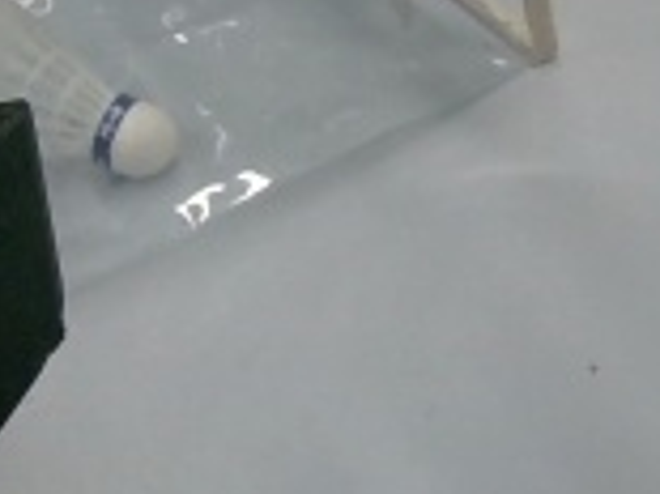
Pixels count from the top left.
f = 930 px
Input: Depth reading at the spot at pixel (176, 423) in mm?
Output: ~266 millimeters
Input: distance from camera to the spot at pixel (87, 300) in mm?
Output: ~297 millimeters
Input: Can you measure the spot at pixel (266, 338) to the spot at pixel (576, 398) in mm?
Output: ~91 millimeters
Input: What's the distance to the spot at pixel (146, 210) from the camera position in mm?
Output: ~318 millimeters
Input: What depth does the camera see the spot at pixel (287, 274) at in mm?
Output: ~294 millimeters
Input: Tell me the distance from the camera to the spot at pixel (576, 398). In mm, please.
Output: ~253 millimeters
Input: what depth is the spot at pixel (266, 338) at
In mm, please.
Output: ~280 millimeters
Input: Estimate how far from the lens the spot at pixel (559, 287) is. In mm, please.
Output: ~278 millimeters
